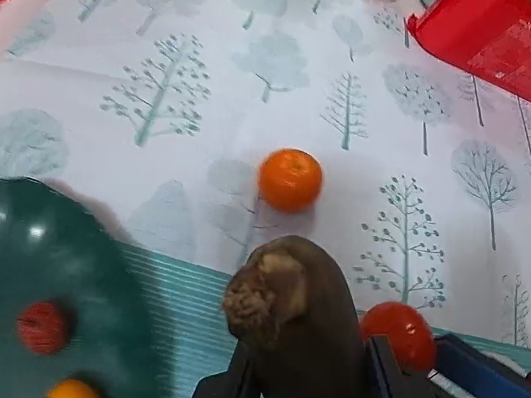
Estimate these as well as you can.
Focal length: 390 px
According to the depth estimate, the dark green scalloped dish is 20.8 centimetres from the camera.
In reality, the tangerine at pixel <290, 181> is 4.4 centimetres wide.
